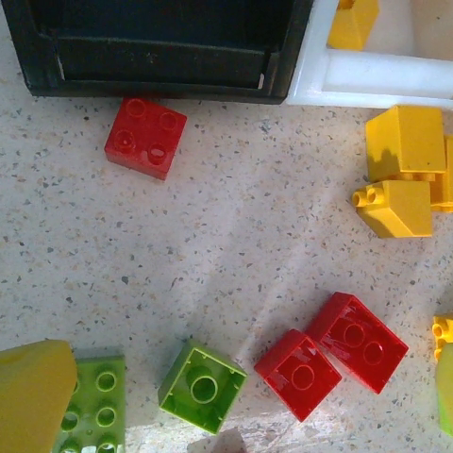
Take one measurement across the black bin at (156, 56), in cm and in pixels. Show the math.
Physical size ~ 11.9 cm
Edges: (16, 52), (299, 52)
Size in pixels = 299 - 16 = 283 px
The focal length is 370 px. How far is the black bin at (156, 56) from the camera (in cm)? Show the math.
Distance from the camera = focal length * physical size / size in pixels = 370 * 11.9 / 283 = 15.6 cm
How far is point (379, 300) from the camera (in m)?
0.230
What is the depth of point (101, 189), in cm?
18.9
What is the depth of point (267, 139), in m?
0.216
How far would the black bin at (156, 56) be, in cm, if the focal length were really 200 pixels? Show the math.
Distance from the camera = focal length * physical size / size in pixels = 200 * 11.9 / 283 = 8.4 cm
